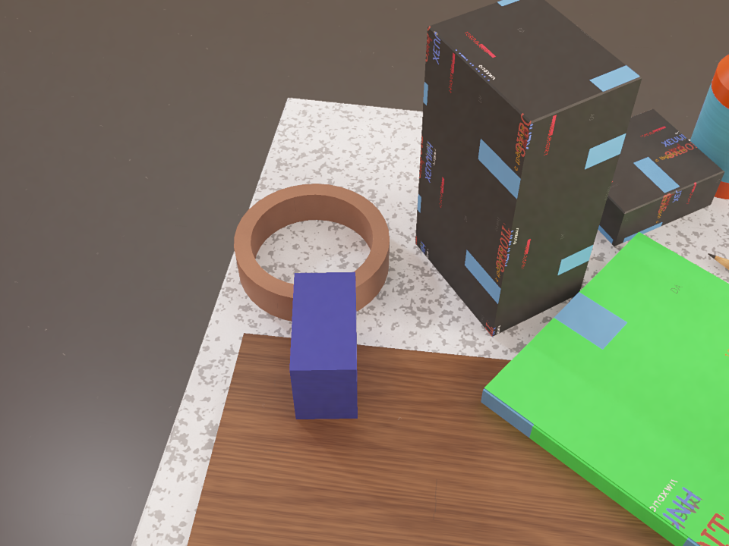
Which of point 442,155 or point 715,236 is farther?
point 715,236

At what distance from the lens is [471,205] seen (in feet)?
1.583

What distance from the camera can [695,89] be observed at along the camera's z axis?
5.784 ft

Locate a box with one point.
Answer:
(656, 180)

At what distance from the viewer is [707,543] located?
42.7 centimetres

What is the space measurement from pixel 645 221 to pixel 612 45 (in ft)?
4.613

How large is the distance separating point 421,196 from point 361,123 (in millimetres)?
138

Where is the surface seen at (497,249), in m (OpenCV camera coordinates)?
(0.072, -0.013, 0.475)

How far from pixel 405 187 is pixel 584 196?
16.7 cm

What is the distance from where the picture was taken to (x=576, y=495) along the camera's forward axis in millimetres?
458

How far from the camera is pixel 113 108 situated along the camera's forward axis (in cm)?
173.5

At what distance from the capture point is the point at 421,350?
52.1 centimetres

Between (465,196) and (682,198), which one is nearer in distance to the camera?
(465,196)

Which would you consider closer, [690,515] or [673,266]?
[690,515]

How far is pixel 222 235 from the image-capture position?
1.516 metres

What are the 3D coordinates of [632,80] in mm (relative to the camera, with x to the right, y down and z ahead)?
(127, -92, 418)

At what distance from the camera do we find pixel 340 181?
61.3 centimetres

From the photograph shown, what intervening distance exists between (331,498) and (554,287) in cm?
18.2

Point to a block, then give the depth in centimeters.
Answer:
(324, 346), 46.1 centimeters
